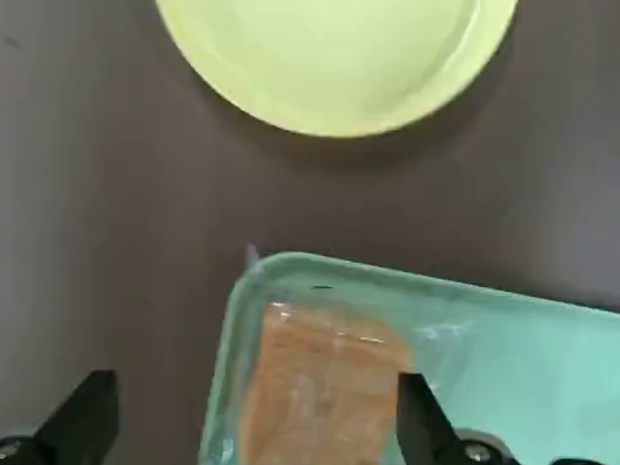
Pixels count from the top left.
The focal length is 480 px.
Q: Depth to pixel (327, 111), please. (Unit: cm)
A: 24.9 centimeters
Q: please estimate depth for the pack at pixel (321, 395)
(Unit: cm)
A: 22.0 centimeters
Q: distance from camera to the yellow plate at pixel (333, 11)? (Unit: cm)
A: 24.7 centimeters
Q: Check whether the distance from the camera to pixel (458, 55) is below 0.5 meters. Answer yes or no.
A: yes
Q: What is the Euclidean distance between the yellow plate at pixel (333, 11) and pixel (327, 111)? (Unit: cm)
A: 5.2 centimeters
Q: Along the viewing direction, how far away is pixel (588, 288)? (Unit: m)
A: 0.278 meters
